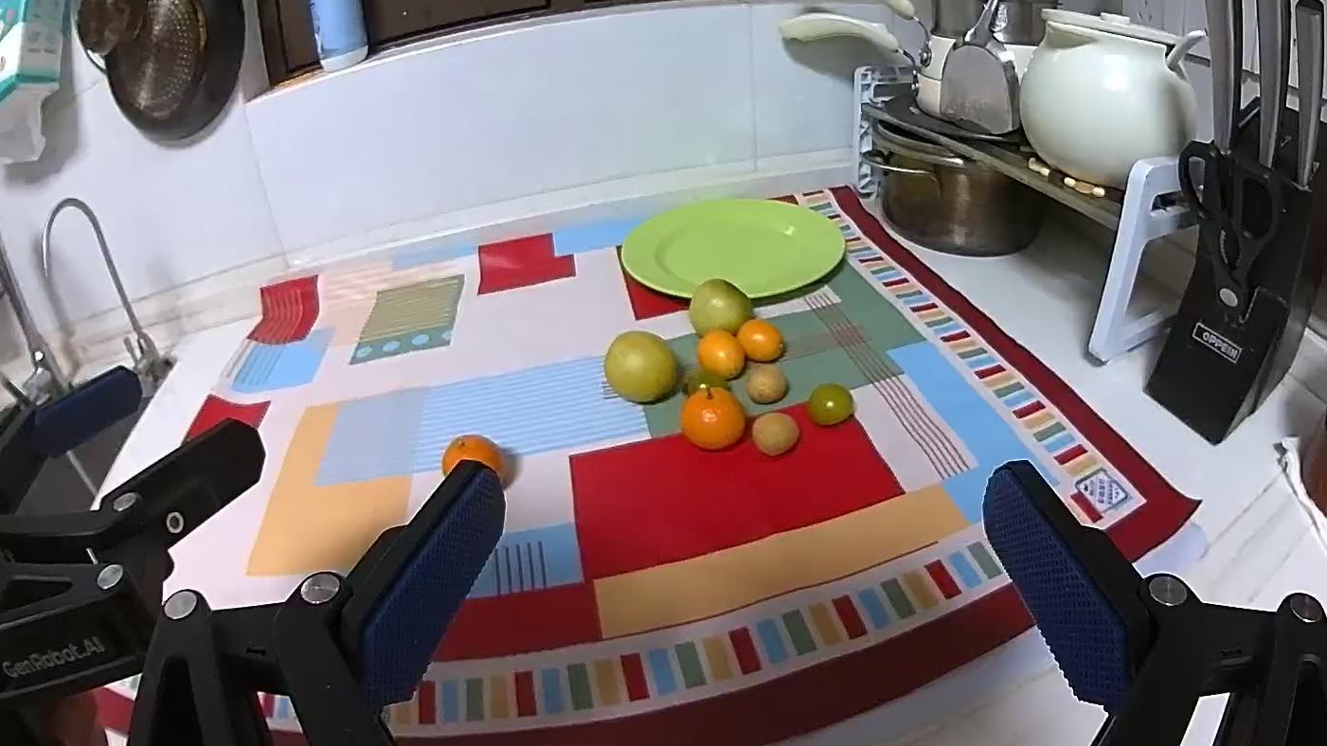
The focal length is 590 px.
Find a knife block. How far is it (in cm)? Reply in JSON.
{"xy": [1204, 383], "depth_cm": 31.9}
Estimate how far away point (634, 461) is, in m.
0.35
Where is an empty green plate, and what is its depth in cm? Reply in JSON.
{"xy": [734, 247], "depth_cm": 60.3}
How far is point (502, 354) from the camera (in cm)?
46.0
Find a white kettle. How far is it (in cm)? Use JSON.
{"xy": [1106, 108], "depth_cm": 34.7}
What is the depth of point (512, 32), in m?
0.53
